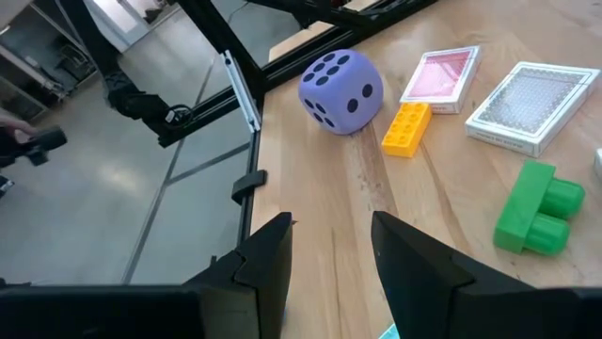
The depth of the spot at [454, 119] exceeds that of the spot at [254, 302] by twenty-seven centimetres.
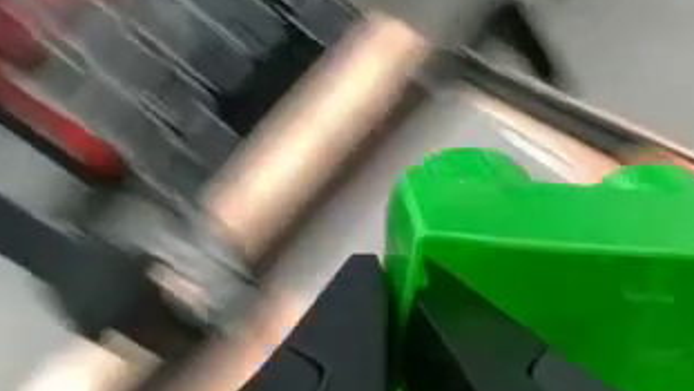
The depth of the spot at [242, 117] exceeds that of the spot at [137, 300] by one hundred seventy-one centimetres.
